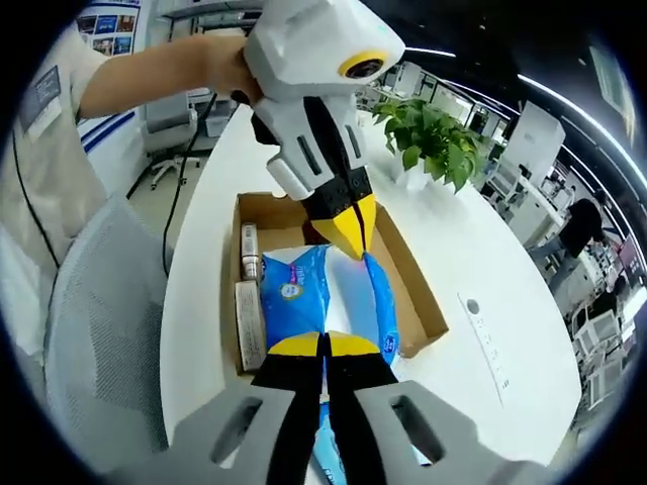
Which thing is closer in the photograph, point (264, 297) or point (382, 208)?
point (264, 297)

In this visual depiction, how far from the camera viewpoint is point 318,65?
0.253ft

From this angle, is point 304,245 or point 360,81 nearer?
point 360,81

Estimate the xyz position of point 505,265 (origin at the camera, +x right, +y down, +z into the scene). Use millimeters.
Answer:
(593, 87, 503)

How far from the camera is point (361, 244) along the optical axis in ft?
0.52

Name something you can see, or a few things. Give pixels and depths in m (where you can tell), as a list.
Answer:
- grey mesh chair [91, 333]
- potted plant [425, 136]: 0.494 m
- box [416, 294]: 0.344 m
- pack [293, 293]: 0.142 m
- small carton [246, 325]: 0.222 m
- tube [246, 250]: 0.338 m

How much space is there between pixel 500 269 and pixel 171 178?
2450 millimetres

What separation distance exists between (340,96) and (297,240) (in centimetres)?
30.7

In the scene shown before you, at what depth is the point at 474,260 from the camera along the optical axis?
19.06 inches

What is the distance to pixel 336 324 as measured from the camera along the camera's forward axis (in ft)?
0.45

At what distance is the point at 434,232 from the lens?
0.53m

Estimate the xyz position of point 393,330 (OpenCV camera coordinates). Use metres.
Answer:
(0.050, 0.066, 0.137)

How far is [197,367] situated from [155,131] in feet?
7.66

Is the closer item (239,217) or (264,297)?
(264,297)

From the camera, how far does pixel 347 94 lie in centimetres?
13.4

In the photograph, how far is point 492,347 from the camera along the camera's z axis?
0.30 metres

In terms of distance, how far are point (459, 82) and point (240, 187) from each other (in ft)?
22.44

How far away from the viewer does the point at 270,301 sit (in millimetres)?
143
